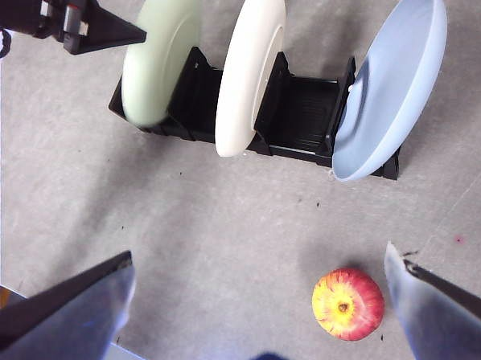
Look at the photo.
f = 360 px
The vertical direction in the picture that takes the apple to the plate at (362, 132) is up.
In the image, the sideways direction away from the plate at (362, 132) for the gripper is left.
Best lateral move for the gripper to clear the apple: left.
